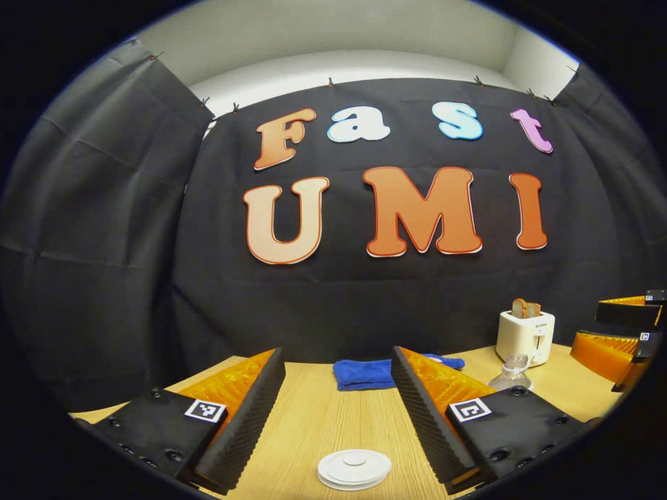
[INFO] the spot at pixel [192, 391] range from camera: 7.2 cm.
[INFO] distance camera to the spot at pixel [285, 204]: 78.1 cm.
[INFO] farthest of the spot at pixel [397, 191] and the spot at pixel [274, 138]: The spot at pixel [274, 138].
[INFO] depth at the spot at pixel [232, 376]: 9.5 cm.
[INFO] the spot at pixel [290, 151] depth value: 81.4 cm.
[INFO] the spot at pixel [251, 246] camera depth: 78.0 cm.
